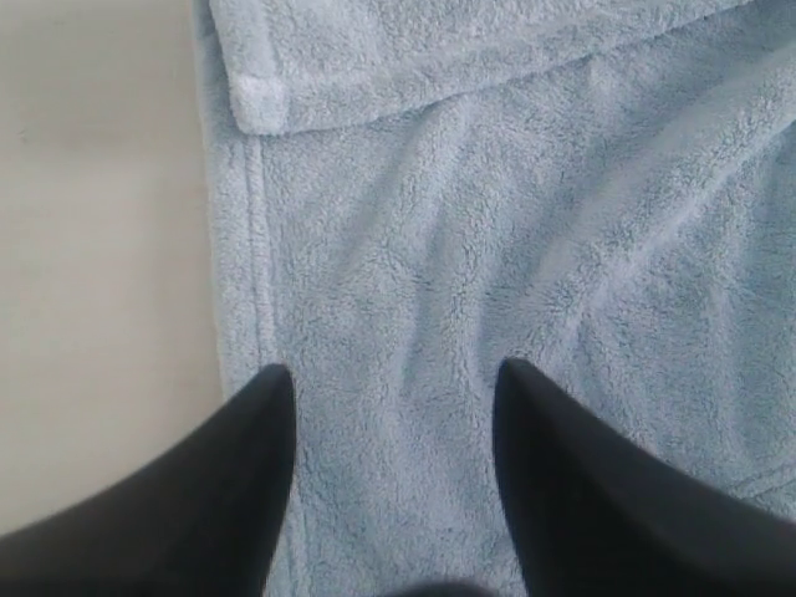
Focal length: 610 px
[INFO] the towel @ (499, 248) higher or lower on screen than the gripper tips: higher
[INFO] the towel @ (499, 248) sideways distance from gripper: 0.042 m right
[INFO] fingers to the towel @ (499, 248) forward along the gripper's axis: 0.143 m
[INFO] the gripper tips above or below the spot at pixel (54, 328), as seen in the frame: below
